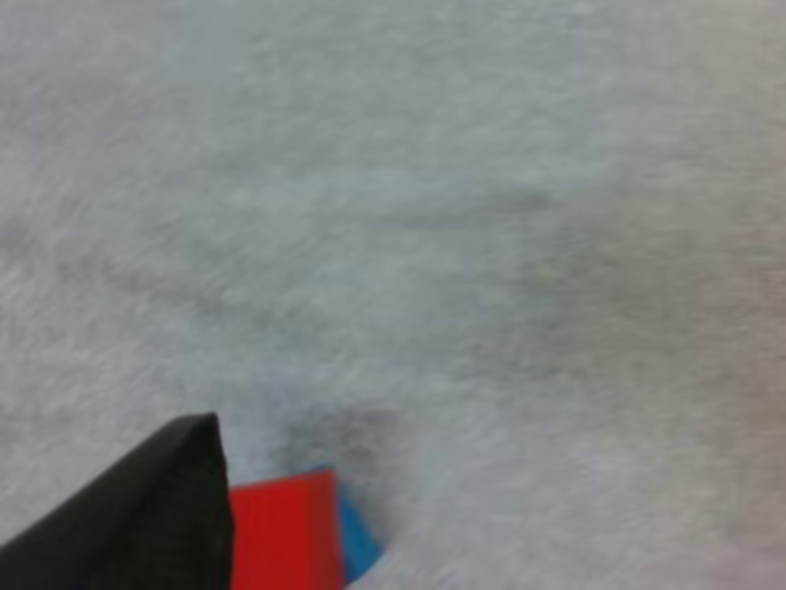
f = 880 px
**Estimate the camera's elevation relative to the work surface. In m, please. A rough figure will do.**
0.32

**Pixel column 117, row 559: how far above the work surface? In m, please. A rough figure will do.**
0.24

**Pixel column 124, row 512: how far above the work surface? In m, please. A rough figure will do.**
0.24

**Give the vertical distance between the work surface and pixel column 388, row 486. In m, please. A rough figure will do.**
0.00

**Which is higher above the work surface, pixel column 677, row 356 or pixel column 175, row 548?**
pixel column 175, row 548

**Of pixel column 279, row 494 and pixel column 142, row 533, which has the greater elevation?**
pixel column 142, row 533

